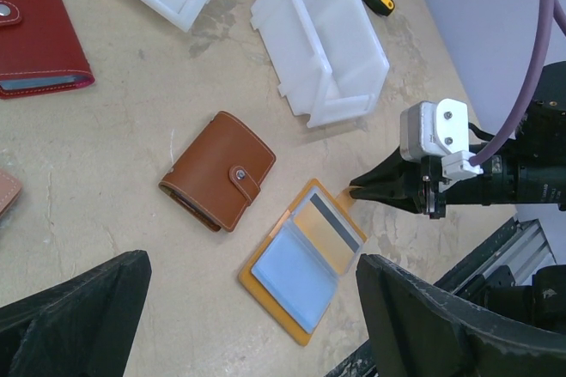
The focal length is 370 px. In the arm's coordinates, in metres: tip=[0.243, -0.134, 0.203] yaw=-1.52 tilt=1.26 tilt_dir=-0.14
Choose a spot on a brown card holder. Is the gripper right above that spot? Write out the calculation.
Brown card holder: pixel (214, 179)
Going straight down, the gripper lands at: (139, 300)
Error right in the image ≈ 0.049 m
Error up in the image ≈ 0.110 m
Image right, in the arm's axes = (cos(yaw), sin(yaw)) = (cos(-1.52), sin(-1.52)) = (0.051, -0.999)
Image up, in the arm's axes = (-sin(yaw), cos(yaw)) = (0.999, 0.051)
Move = error right · image right + error up · image up = 0.049 · (0.051, -0.999) + 0.110 · (0.999, 0.051) = (0.112, -0.043) m
New position = tip + move = (0.243, -0.134) + (0.112, -0.043) = (0.355, -0.177) m
Distance to move = √(0.112² + (-0.043)²) = 0.120 m
Lined up (within 0.02 m)? 0.120 ≥ 0.02, so no
